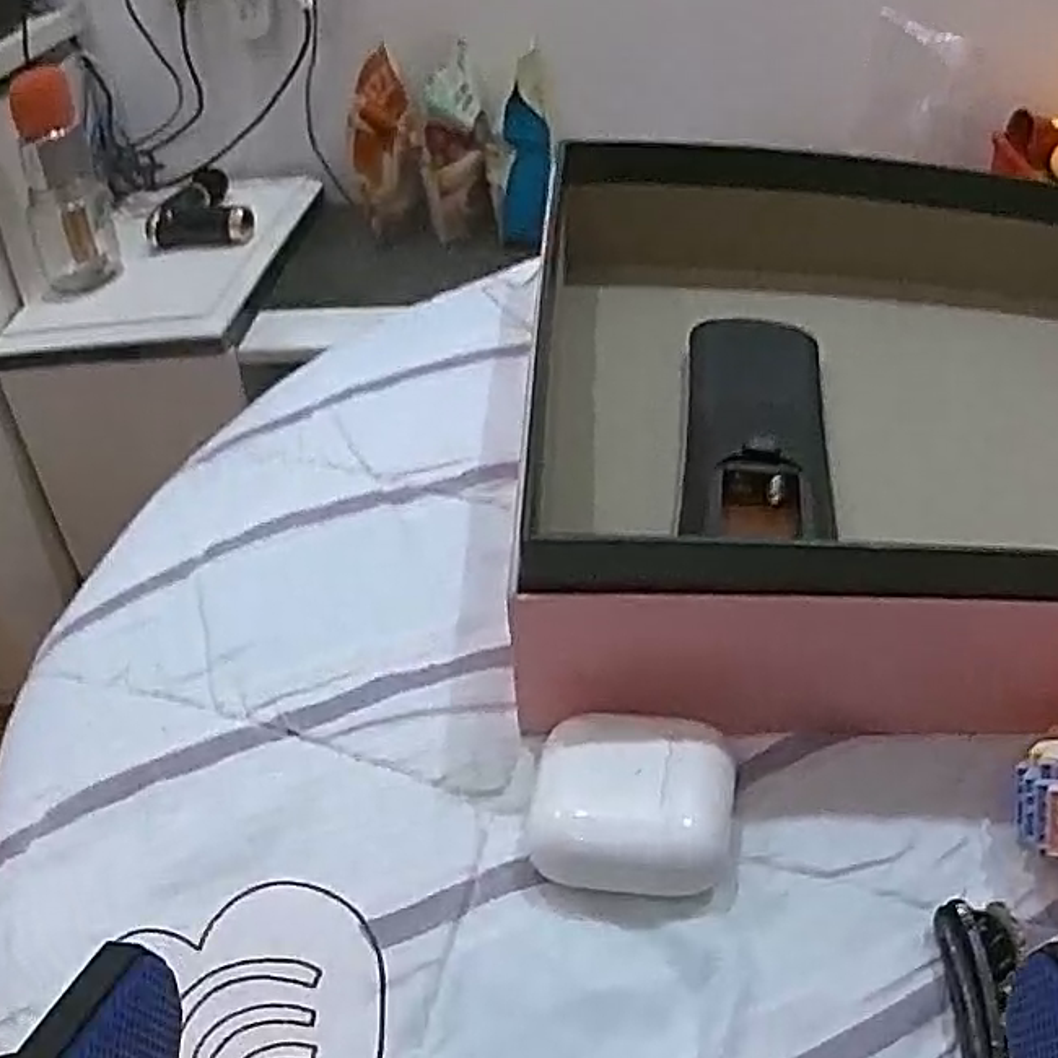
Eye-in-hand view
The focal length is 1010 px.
teleop here, will the small white rounded earbud case at 630,806 fit between the pads at 0.1 m open? (yes/no)
Yes.
